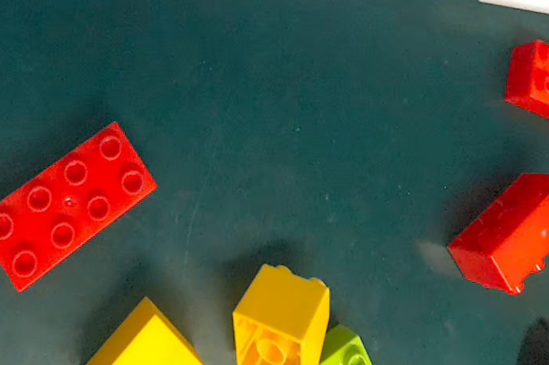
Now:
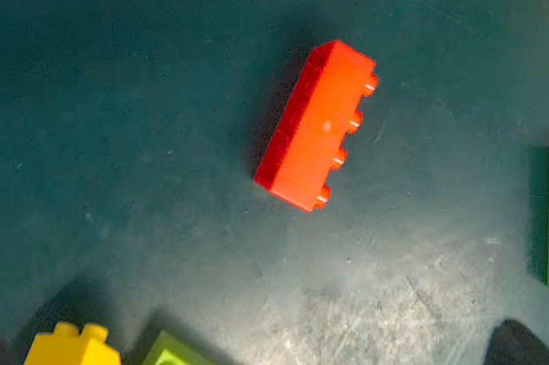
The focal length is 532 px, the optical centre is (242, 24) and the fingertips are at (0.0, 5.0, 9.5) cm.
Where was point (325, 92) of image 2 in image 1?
out of view
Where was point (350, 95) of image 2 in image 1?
out of view
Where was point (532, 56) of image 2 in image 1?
out of view
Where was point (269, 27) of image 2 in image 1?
[500, 139]
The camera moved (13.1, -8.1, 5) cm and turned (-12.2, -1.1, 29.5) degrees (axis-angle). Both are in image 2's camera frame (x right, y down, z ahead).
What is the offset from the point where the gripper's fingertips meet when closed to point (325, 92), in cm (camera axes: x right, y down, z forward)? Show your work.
Same point in image 1: out of view, so can't triangulate
Depth ≈ 21.3 cm
Right of the camera ≈ 3.3 cm
Down from the camera ≈ 2.5 cm
Offset = (right, down, depth) - fingertips = (3.3, 2.5, 21.3) - (0.0, 5.0, 9.5) = (3.3, -2.5, 11.8) cm
Between the fingers? no
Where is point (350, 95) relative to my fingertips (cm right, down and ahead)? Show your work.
Same point in image 1: out of view, so can't triangulate
Depth ≈ 21.5 cm
Right of the camera ≈ 4.3 cm
Down from the camera ≈ 2.7 cm
Offset = (right, down, depth) - fingertips = (4.3, 2.7, 21.5) - (0.0, 5.0, 9.5) = (4.3, -2.3, 12.0) cm
Between the fingers? no
